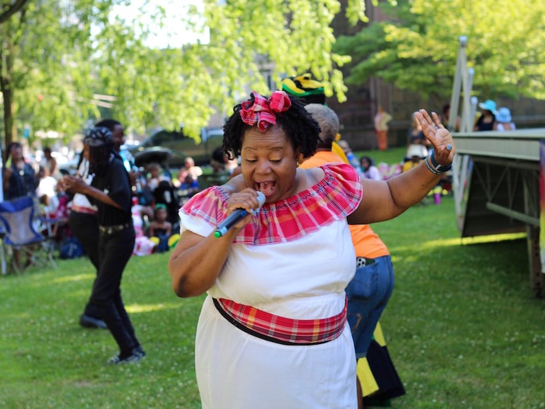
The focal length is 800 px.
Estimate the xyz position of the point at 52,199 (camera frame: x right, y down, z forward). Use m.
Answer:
(-4.32, -0.10, 15.74)

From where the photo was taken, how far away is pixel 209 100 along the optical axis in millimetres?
19653

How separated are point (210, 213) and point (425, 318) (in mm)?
5453

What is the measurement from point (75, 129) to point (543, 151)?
18.3m

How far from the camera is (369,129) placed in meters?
39.2

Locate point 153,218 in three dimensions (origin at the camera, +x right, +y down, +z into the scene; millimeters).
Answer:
(-2259, 268, 15149)

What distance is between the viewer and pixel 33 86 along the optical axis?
68.3 feet

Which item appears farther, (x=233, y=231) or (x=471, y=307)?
(x=471, y=307)

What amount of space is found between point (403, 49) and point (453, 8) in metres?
2.97

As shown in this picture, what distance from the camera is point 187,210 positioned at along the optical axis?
9.25 feet

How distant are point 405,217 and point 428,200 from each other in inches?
93.9

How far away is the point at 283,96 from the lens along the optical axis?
2900 mm

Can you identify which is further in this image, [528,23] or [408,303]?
[528,23]

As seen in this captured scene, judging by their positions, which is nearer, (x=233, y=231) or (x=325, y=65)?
(x=233, y=231)

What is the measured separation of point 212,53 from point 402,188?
629 inches

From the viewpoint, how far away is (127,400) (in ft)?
19.4

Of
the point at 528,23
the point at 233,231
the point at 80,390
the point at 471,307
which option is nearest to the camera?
the point at 233,231

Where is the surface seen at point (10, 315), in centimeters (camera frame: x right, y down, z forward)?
(-311, 132, 950)

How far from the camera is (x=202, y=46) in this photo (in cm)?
1873

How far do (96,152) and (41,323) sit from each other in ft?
9.77

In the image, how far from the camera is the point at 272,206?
2893 mm

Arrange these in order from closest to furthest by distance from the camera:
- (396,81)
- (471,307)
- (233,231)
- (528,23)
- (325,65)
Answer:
1. (233,231)
2. (471,307)
3. (325,65)
4. (528,23)
5. (396,81)

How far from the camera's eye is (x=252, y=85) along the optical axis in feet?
64.3
